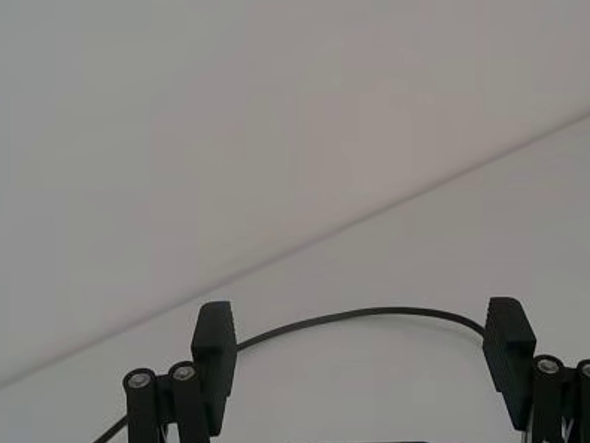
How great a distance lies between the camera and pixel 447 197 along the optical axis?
1.772 feet

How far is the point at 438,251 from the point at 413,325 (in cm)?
9.2

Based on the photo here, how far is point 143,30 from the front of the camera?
15.91 inches

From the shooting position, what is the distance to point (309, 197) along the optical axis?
0.50m

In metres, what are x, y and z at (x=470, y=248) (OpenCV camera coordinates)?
(0.136, 0.021, 0.447)

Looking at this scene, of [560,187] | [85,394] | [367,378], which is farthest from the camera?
[560,187]

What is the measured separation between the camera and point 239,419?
1.127 ft

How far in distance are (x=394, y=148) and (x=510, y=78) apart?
14.9 centimetres

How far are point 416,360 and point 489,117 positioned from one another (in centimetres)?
30.7

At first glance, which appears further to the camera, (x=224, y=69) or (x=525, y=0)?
(x=525, y=0)

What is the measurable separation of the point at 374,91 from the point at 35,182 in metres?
0.27

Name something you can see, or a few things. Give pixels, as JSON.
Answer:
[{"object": "cable", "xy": [371, 310]}]

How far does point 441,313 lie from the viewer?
1.240ft

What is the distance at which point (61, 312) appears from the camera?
0.43 metres

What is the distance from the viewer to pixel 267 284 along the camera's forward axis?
1.528ft

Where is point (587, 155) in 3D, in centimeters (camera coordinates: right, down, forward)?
(28.8, -6.5, 56.1)

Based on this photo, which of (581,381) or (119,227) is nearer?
(581,381)

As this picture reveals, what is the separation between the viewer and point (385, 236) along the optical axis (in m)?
0.49
